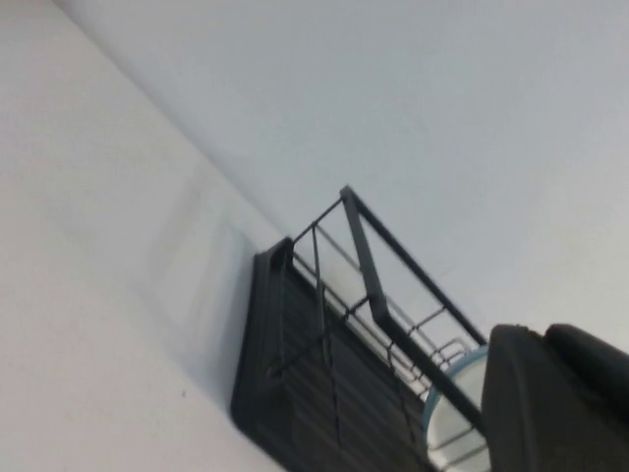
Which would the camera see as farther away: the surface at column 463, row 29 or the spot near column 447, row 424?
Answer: surface at column 463, row 29
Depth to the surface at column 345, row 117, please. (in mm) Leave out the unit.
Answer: 765
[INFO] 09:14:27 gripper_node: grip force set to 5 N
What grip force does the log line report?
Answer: 5 N
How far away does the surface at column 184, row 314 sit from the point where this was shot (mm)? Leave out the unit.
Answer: 442
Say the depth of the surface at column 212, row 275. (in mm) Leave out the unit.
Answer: 531
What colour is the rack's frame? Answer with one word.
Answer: Black
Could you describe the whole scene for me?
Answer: A black rack with thin wire rails and a dark slatted part stands against a plain, pale background. A rounded white item with a bluish edge is partly visible at the lower right, behind the dark fingers of a gripper. The view is tilted and a little blurry.
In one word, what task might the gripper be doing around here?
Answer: Unclear
